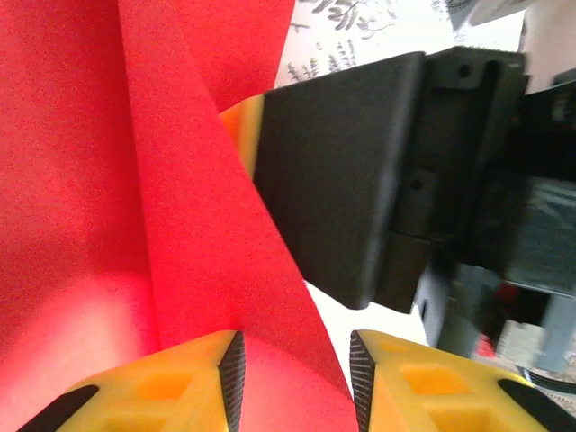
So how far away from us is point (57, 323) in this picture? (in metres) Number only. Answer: 0.096
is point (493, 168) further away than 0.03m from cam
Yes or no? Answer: Yes
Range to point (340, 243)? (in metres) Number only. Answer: 0.084
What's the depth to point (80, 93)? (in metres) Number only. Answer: 0.091
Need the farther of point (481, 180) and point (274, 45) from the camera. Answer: point (274, 45)
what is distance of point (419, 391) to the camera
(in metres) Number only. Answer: 0.071
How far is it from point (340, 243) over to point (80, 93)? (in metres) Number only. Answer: 0.078
